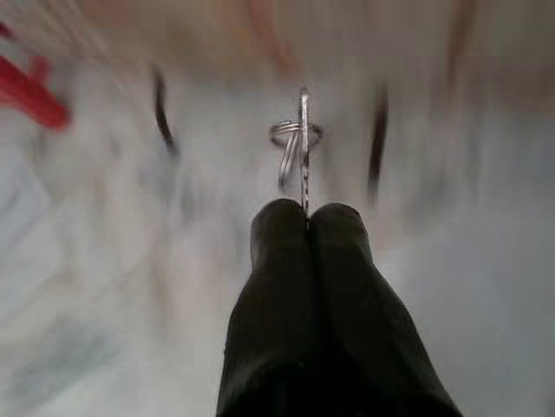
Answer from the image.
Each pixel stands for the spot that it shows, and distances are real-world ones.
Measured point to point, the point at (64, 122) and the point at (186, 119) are 33 cm apart.
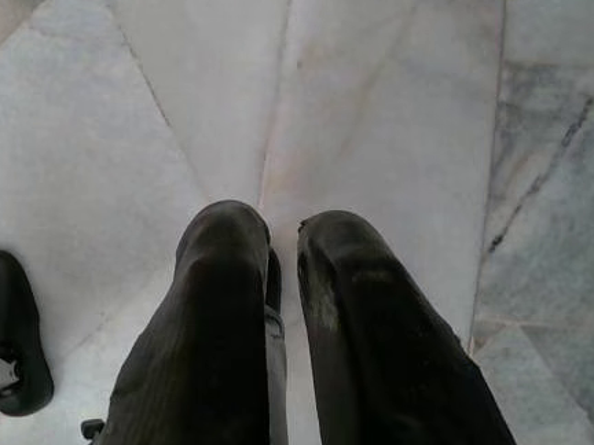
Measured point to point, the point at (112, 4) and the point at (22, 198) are 25 cm apart.
